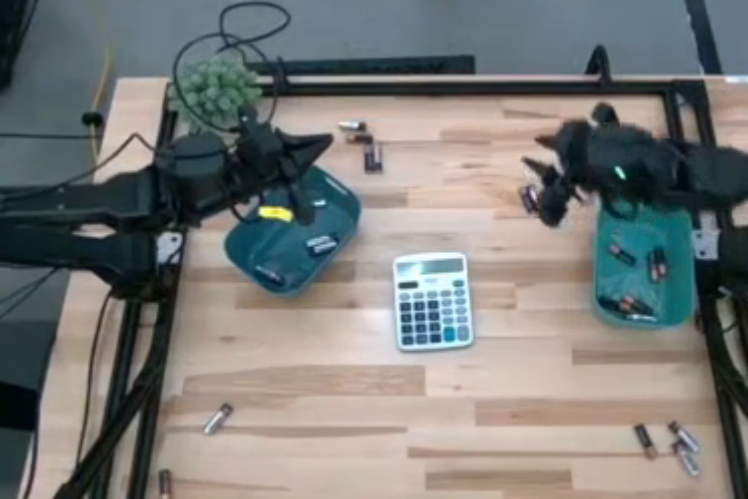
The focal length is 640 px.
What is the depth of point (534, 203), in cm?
82.2
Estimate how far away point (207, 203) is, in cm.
78.6
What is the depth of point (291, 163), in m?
0.83
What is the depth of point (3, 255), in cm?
78.7
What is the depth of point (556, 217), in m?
0.83
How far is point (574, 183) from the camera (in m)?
0.85
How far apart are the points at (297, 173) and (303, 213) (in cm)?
5.9
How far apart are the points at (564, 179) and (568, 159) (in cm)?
6.6
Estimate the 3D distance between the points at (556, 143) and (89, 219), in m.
0.57
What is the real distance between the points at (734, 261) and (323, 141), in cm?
59.7
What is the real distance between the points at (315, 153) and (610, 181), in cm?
38.4
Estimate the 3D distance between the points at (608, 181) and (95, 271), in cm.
70.6
